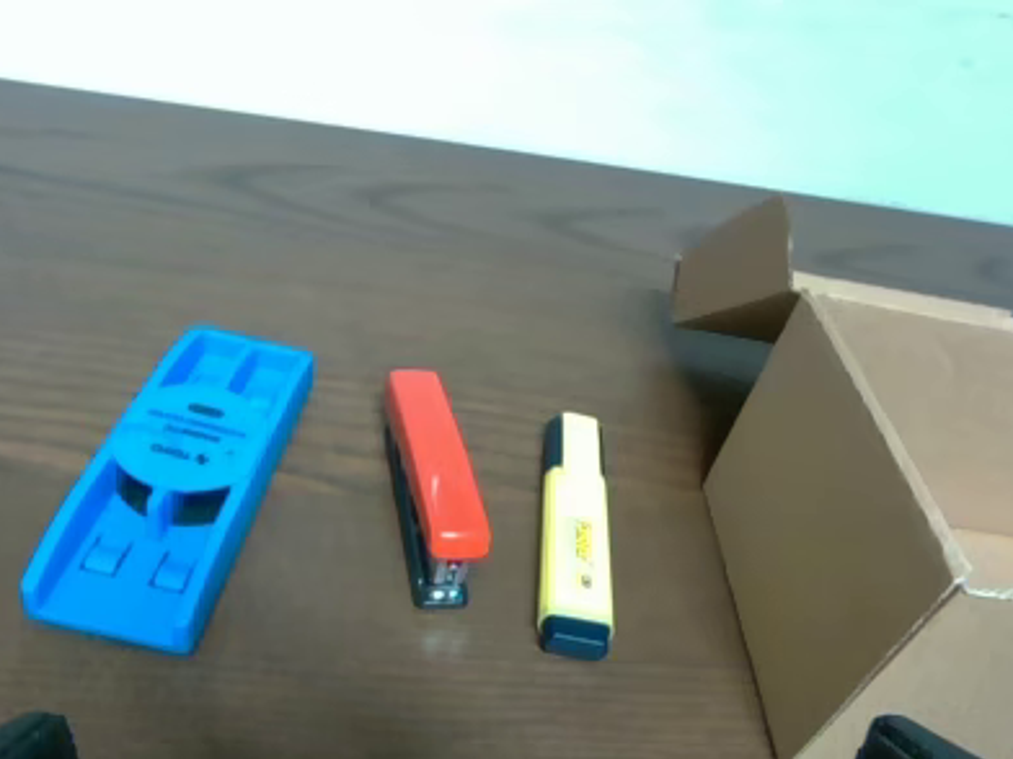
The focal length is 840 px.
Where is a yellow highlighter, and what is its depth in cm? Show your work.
Location: (574, 569)
Opposite edges: (543, 536), (608, 536)
Size in pixels = 608 − 543 = 65 px
Actual size ≈ 2.4 cm
Depth = focal length × actual size ÷ size in pixels = 840 × 2.4 ÷ 65 = 31.0 cm
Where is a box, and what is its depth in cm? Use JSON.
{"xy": [996, 478], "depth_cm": 33.5}
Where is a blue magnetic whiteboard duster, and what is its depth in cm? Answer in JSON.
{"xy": [138, 546], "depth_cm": 27.1}
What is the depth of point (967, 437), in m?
0.323
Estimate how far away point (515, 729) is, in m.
0.262
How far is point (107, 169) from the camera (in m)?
0.468
